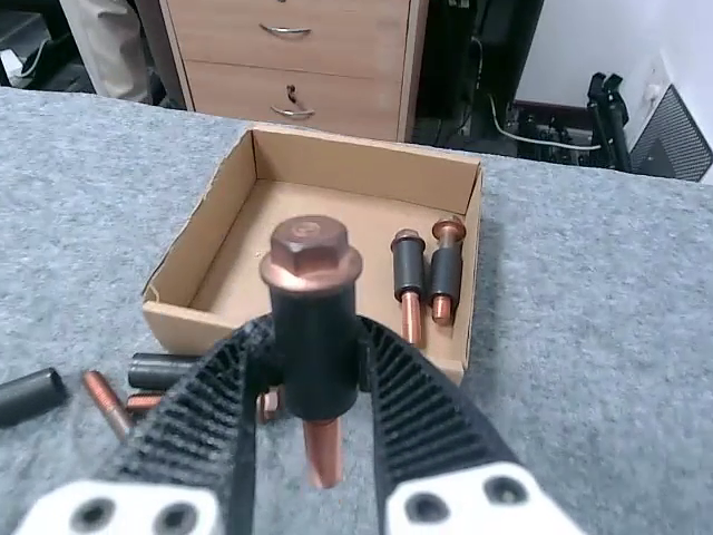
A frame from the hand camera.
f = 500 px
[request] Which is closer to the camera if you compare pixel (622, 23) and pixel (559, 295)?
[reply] pixel (559, 295)
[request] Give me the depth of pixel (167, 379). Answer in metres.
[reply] 0.241 m
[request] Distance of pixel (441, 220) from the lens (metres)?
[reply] 0.307 m
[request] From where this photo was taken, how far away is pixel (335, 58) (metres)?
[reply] 1.062 m
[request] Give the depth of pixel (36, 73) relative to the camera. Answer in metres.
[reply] 1.517 m
